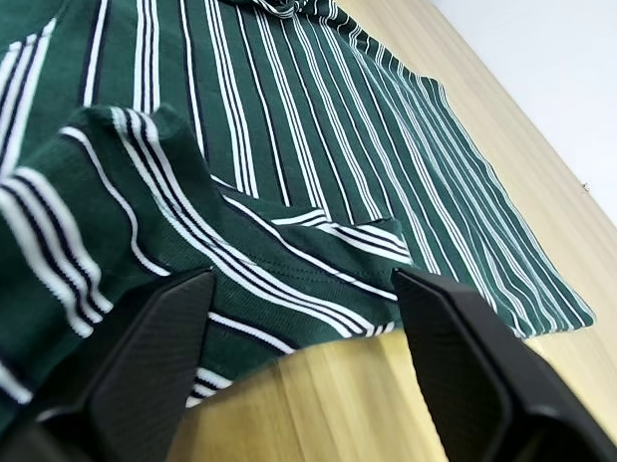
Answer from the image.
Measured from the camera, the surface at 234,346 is 93 mm away.
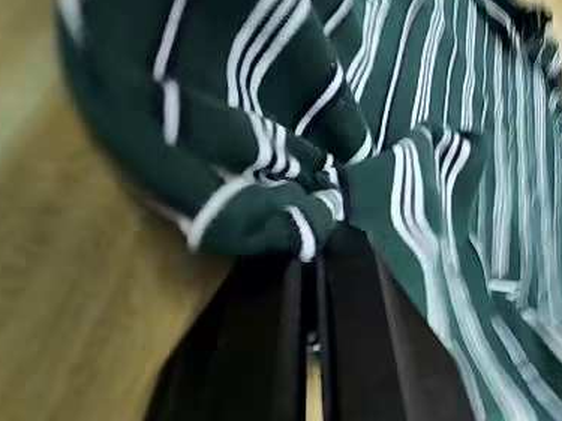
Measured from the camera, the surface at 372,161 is 139 mm away.
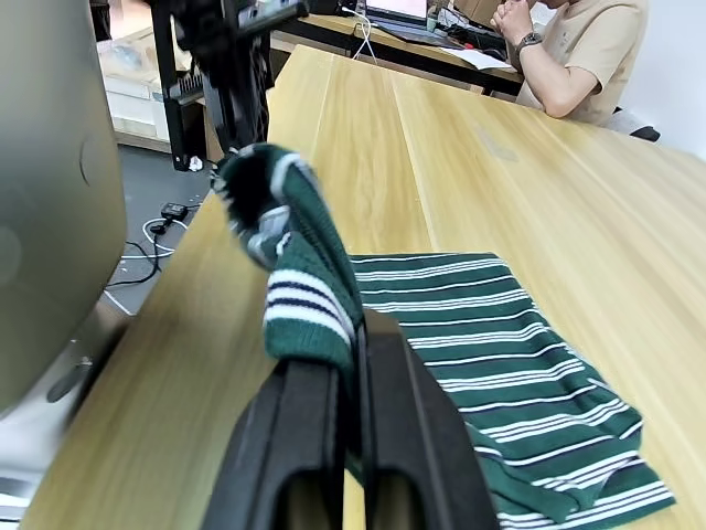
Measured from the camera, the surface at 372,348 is 68 mm away.
